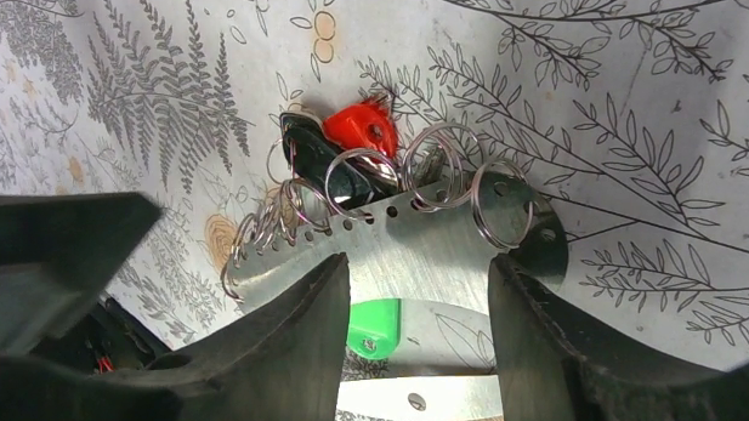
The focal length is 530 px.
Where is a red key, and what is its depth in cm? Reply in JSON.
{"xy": [361, 127], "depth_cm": 16.4}
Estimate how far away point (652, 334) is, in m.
0.13
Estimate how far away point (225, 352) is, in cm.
8.0
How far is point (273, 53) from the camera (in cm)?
18.8
